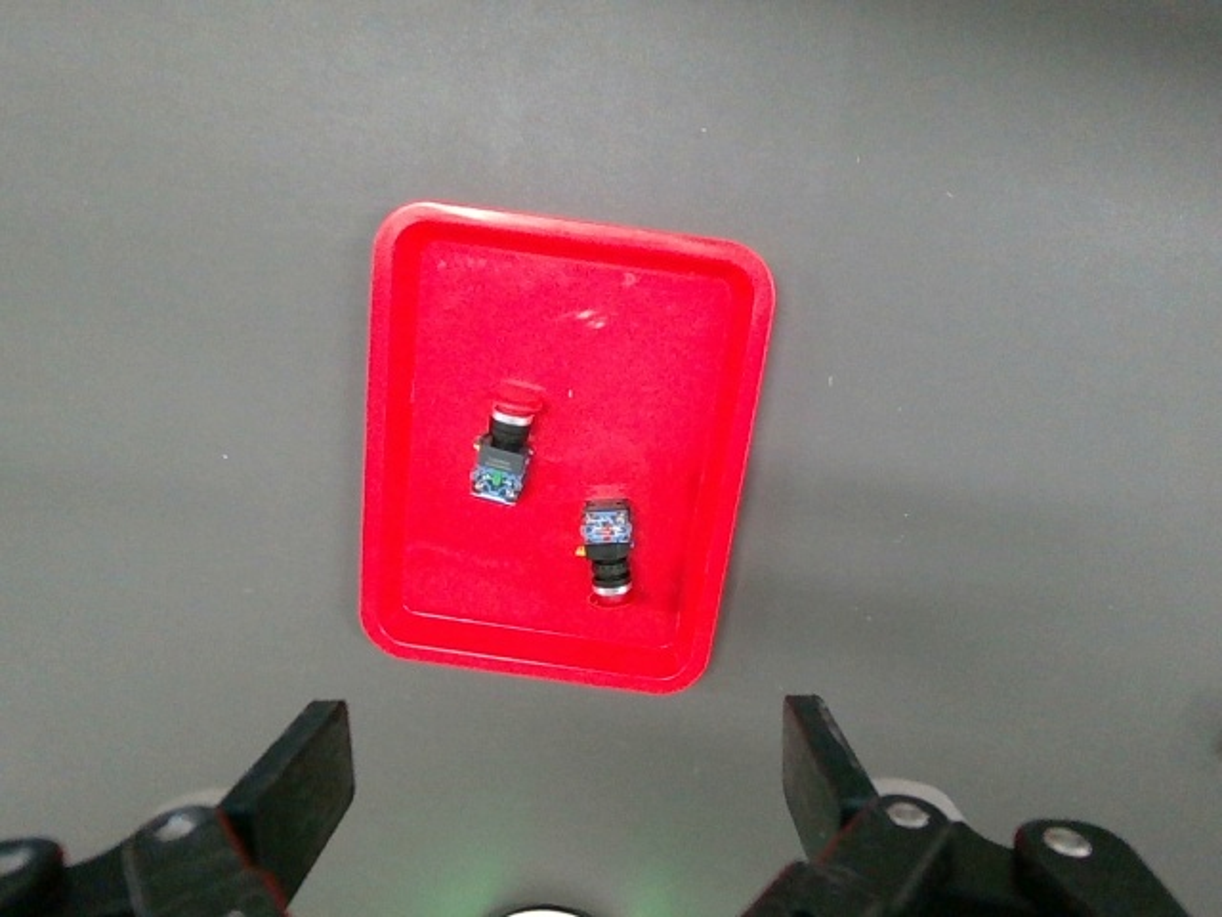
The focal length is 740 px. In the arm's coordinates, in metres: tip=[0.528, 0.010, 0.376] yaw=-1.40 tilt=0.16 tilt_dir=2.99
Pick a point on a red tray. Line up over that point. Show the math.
Red tray: pixel (634, 329)
Spot straight below the gripper: (628, 429)
Error right in the image ≈ 0.005 m
Error up in the image ≈ 0.070 m
Image right, in the arm's axes = (cos(yaw), sin(yaw)) = (cos(-1.40), sin(-1.40)) = (0.170, -0.985)
Image up, in the arm's axes = (-sin(yaw), cos(yaw)) = (0.985, 0.170)
Move = error right × image right + error up × image up = 0.005 × (0.170, -0.985) + 0.070 × (0.985, 0.170) = (0.070, 0.007) m
Target = tip + move = (0.528, 0.010) + (0.070, 0.007) = (0.598, 0.017) m
Length of the move = √(0.070² + 0.007²) = 0.070 m
Lined up to begin with (within 0.02 m)? 0.070 ≥ 0.02, so no
